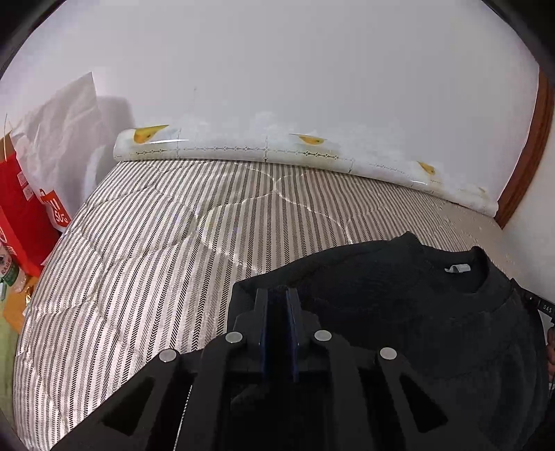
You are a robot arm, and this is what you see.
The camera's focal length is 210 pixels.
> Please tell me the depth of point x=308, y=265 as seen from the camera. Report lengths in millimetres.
About 164mm
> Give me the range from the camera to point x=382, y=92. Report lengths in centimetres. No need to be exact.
About 27cm
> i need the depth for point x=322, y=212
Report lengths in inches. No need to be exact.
About 9in
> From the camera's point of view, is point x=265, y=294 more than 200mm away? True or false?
False
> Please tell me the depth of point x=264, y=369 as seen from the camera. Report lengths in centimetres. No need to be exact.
About 7cm
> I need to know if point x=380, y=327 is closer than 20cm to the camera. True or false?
True
